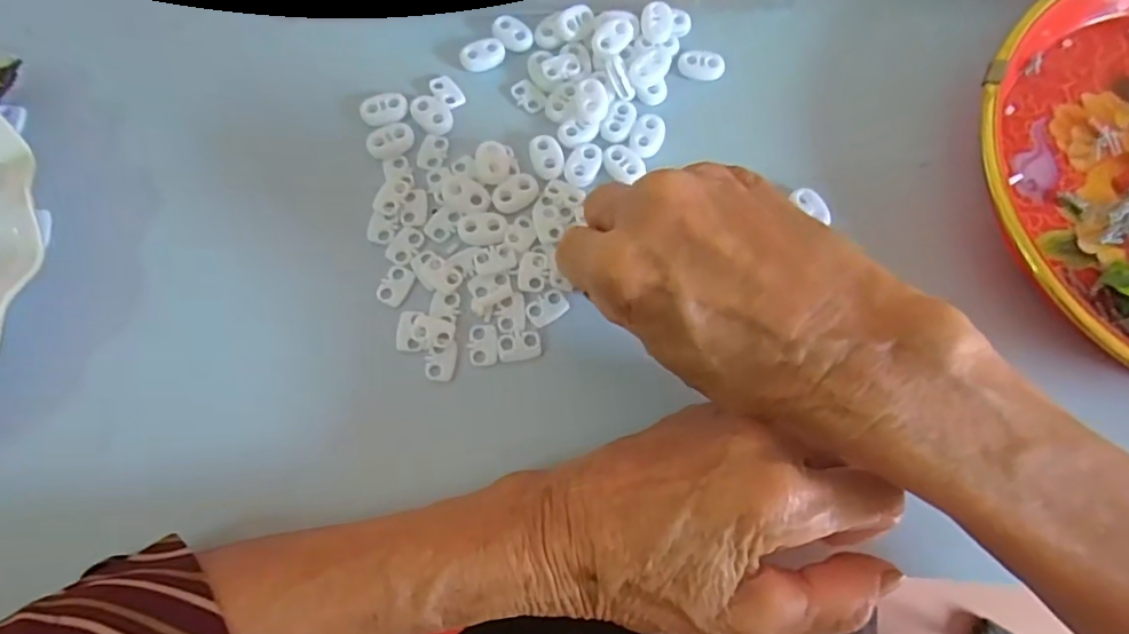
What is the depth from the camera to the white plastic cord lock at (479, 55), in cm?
31.2
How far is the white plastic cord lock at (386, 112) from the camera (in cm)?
30.1
